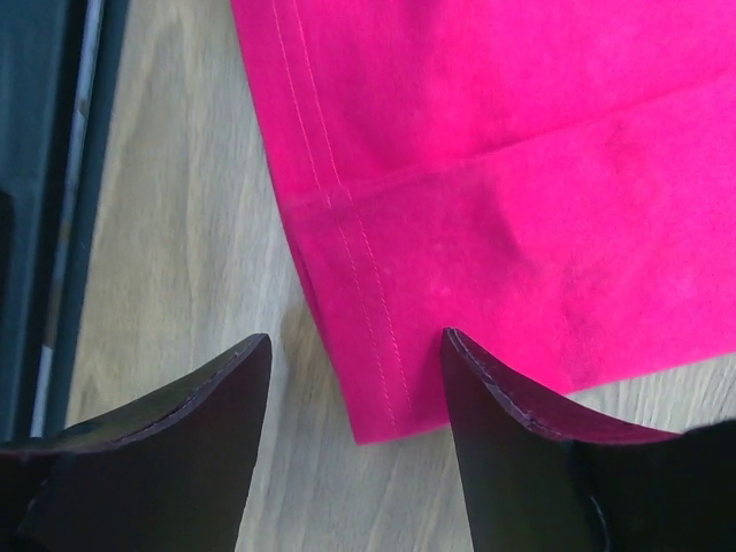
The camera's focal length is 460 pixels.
Tell me how much farther the gripper must advance to line up with the cloth at (x=507, y=173).
Options: 8.7 cm | 2.0 cm | 4.1 cm | 18.4 cm
Answer:
4.1 cm
Do I correct left or right to get aligned with the cloth at (x=507, y=173)?
Options: left | right
Answer:
right
